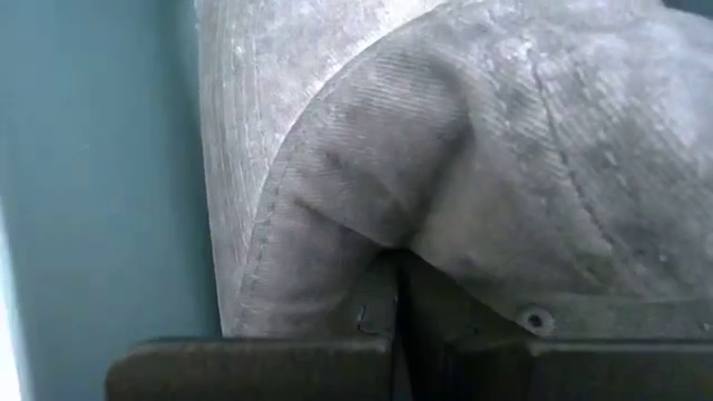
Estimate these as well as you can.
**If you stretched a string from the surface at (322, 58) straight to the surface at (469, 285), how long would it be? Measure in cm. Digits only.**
6.7

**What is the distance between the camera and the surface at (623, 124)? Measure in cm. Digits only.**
6.4

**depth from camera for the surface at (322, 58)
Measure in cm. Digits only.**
9.2

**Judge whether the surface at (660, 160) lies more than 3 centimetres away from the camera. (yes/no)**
yes

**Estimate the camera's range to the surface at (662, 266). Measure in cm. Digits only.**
6.8

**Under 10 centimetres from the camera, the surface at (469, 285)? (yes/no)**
yes

